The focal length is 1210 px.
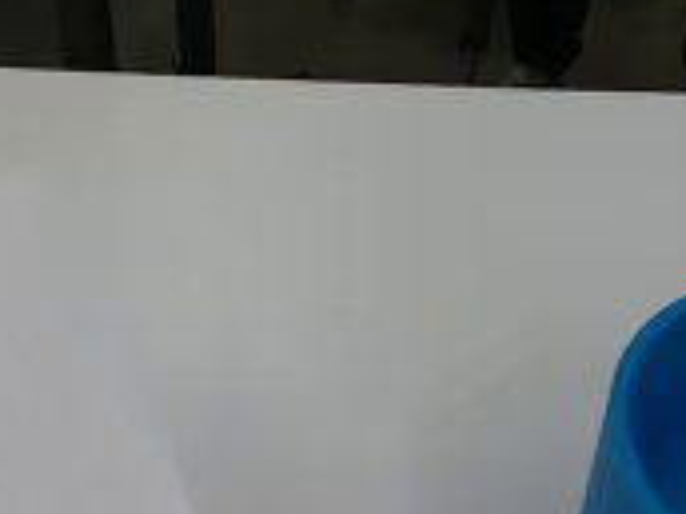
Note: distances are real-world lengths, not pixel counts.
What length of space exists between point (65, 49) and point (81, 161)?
2.410 ft

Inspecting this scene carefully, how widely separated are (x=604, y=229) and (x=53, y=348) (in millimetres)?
298

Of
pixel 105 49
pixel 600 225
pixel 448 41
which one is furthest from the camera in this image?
pixel 448 41

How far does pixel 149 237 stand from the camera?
2.144 feet

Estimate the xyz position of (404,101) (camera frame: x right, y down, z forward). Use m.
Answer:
(0.038, -0.096, 0.747)

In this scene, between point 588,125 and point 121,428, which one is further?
point 588,125

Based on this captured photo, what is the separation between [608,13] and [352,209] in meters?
1.938

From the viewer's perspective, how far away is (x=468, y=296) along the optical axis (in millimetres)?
621

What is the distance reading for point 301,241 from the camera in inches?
25.67

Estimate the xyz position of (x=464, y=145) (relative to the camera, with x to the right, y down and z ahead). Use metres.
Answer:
(0.071, -0.066, 0.714)

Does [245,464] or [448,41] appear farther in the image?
[448,41]

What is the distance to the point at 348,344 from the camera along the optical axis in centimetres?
59.6

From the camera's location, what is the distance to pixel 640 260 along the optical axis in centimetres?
64.2

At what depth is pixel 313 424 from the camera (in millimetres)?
558

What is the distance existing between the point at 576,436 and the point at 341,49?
1.925m

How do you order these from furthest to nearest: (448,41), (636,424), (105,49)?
(448,41), (105,49), (636,424)

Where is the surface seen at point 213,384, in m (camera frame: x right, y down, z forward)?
(-0.062, 0.061, 0.575)

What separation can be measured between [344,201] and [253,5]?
193.0cm

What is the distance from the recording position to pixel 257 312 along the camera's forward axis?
0.611 m

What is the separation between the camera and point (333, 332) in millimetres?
601

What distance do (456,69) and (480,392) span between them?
6.079 feet

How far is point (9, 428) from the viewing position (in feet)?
1.813

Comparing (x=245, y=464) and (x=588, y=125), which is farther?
(x=588, y=125)
